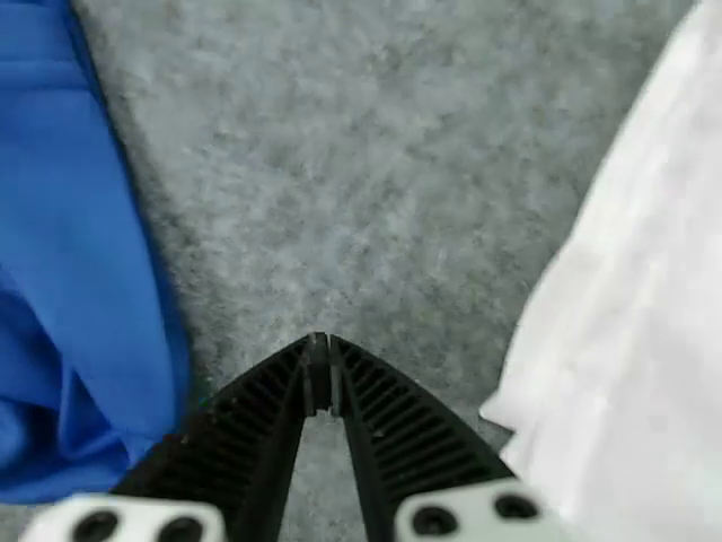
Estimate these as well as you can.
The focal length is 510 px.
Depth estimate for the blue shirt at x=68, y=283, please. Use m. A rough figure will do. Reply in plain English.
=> From the viewpoint of this photo, the blue shirt at x=68, y=283 is 0.13m away.
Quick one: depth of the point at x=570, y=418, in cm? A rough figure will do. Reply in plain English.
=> The range from the camera to the point at x=570, y=418 is 14cm.
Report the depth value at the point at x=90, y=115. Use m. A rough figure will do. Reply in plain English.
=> The camera is separated from the point at x=90, y=115 by 0.13m.
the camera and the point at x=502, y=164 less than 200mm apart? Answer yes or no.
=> yes
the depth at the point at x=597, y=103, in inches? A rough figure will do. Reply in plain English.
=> The camera is separated from the point at x=597, y=103 by 5in.
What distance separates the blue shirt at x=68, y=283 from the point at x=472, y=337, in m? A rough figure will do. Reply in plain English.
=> Measured point to point, the blue shirt at x=68, y=283 and the point at x=472, y=337 are 0.11m apart.
